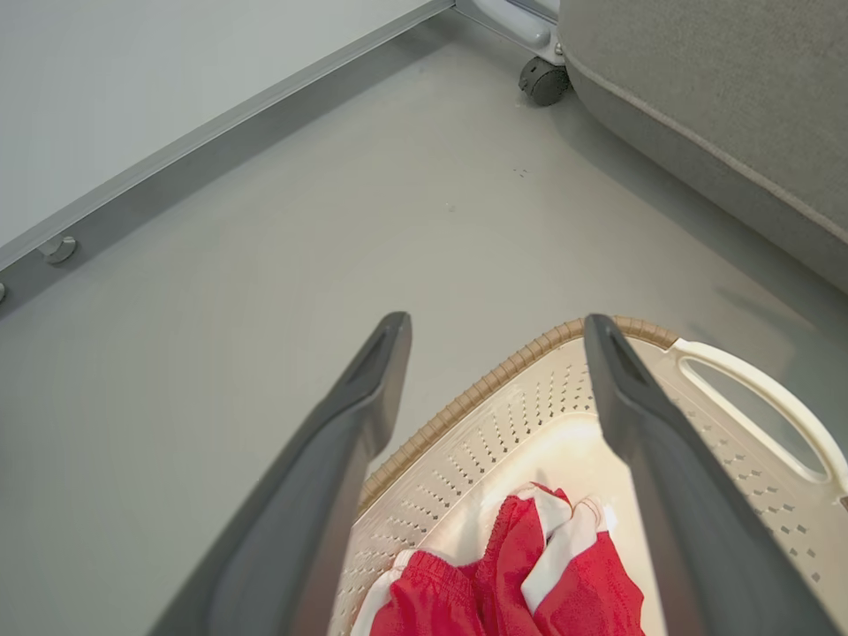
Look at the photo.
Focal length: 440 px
- the caster wheel physical width (mm): 62
- depth reading for the grey seat (mm): 297
- the caster wheel/the metal base rail farther from lens: caster wheel
